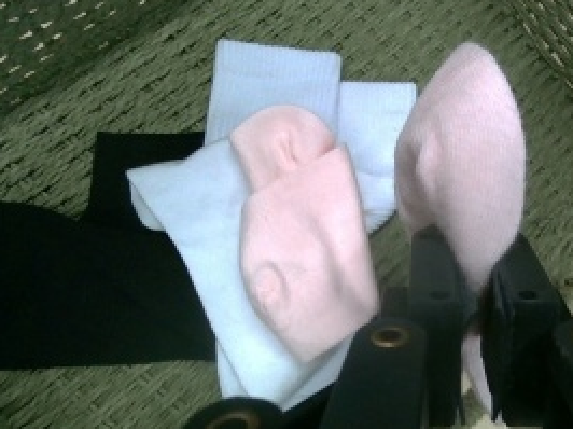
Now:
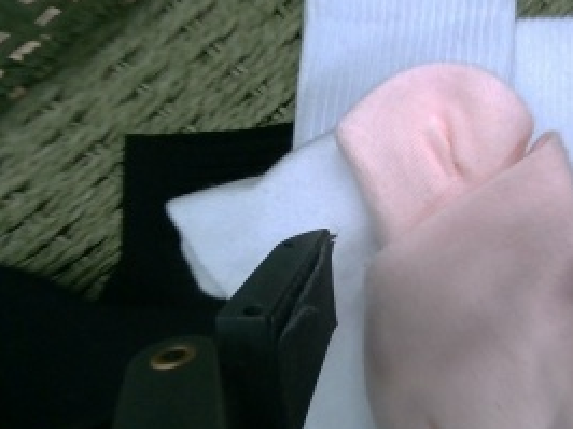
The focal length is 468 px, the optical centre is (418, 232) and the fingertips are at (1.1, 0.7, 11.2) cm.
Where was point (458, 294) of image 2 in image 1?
[289, 217]
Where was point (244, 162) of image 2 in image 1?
[172, 152]
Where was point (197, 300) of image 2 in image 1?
[141, 230]
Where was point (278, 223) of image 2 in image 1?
[194, 184]
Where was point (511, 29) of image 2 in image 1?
[337, 87]
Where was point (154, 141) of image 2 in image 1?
[115, 137]
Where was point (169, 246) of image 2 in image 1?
[122, 198]
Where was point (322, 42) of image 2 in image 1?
[224, 86]
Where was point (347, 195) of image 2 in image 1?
[234, 170]
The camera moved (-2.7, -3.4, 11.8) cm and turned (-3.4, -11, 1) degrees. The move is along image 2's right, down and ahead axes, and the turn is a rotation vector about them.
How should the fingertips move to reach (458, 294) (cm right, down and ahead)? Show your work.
Match in image 1: (289, 217)
Lens distortion: small
With the camera's turn undone = (289, 217) rotated by (3.4, 11, -1) degrees = (381, 191)
Disparity in y = 191 − 294 = -103 px
Pixels from centre = 191 − 232 = -41 px
Depth = (focal length × move down − pixels from centre × move ahead) / disparity = (468 × (-3.4) − (-41) × 11.8) / (-103) = (-1591.2 − (-483.8)) / (-103) = -1107.4 / (-103) = 10.8 cm
Right of the camera = (x − centre x) × depth / focal length = (458 − 418) × 10.8 / 468 = 0.9 cm
Down from the camera = (y − centre y) × depth / focal length = (294 − 232) × 10.8 / 468 = 1.4 cm
Offset = (right, down, depth) − fingertips = (0.9, 1.4, 10.8) − (1.1, 0.7, 11.2) = (-0.2, 0.7, -0.4) cm
Is that point where the fingertips would close? yes
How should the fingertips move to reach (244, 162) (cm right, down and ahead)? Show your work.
Match in image 1: (172, 152)
Lens distortion: small
With the camera's turn undone = (172, 152) rotated by (3.4, 11, -1) degrees = (274, 134)
Disparity in x = 274 − 244 = 30 px
Pixels from centre = 274 − 418 = -144 px
Depth = (focal length × move right − pixels from centre × move ahead) / disparity = (468 × (-2.7) − (-144) × 11.8) / 30 = (-1263.6 − (-1699.2)) / 30 = 435.6 / 30 = 14.5 cm
Right of the camera = (x − centre x) × depth / focal length = (244 − 418) × 14.5 / 468 = -5.4 cm
Down from the camera = (y − centre y) × depth / focal length = (162 − 232) × 14.5 / 468 = -2.2 cm
Offset = (right, down, depth) − fingertips = (-5.4, -2.2, 14.5) − (1.1, 0.7, 11.2) = (-6.5, -2.9, 3.3) cm
Is that point where the fingertips would close? no
